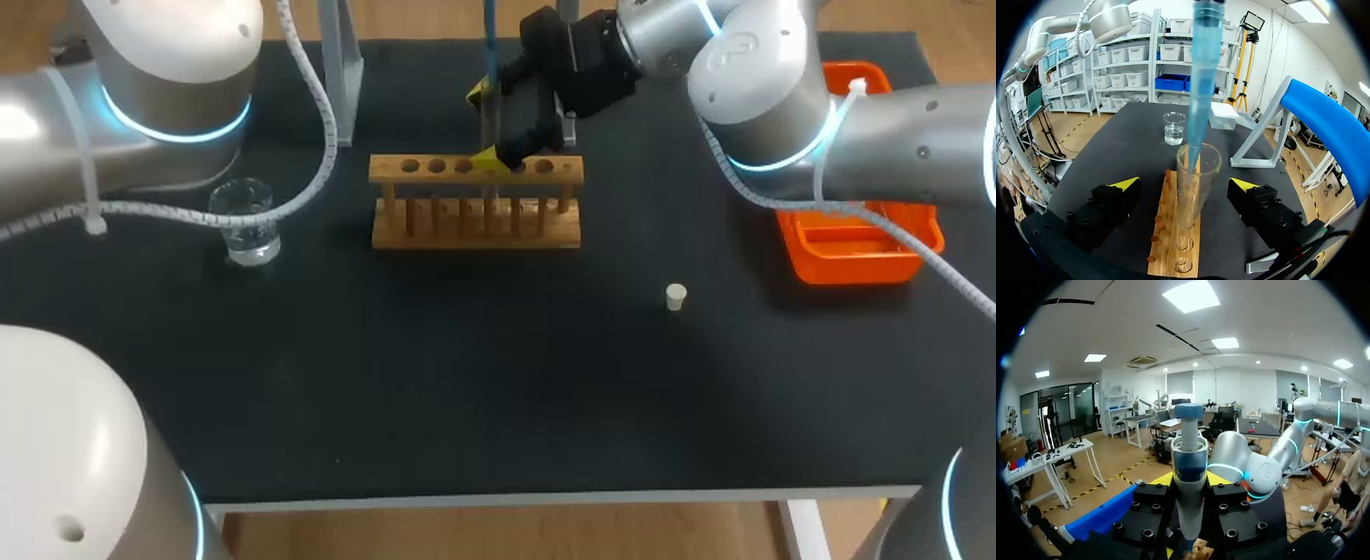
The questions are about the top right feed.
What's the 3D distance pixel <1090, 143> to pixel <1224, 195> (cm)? 44.1 cm
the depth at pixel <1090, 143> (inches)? 13.2 in
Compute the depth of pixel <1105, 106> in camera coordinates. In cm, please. 197.5 cm
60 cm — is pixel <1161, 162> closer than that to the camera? Yep
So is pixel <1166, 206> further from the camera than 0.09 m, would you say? Yep
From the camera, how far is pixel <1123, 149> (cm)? 33.5 cm
